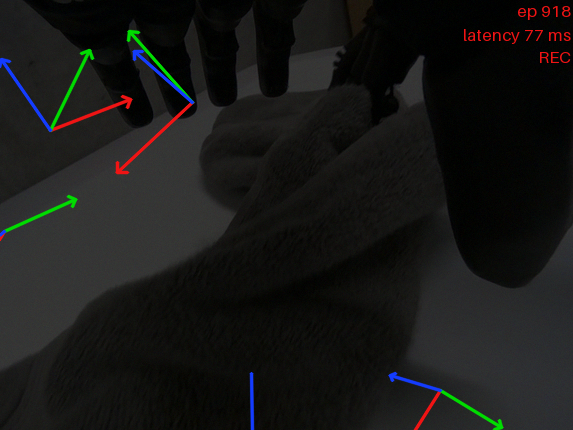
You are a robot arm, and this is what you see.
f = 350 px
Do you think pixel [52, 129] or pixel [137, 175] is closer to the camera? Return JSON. {"answer": "pixel [137, 175]"}
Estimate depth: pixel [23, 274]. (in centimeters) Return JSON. {"answer_cm": 32}
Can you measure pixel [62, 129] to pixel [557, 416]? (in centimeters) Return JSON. {"answer_cm": 74}
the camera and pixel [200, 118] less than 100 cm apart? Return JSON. {"answer": true}
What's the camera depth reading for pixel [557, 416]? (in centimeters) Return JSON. {"answer_cm": 12}
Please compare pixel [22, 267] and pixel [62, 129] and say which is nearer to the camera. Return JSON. {"answer": "pixel [22, 267]"}
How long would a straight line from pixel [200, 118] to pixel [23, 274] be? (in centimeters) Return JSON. {"answer_cm": 39}
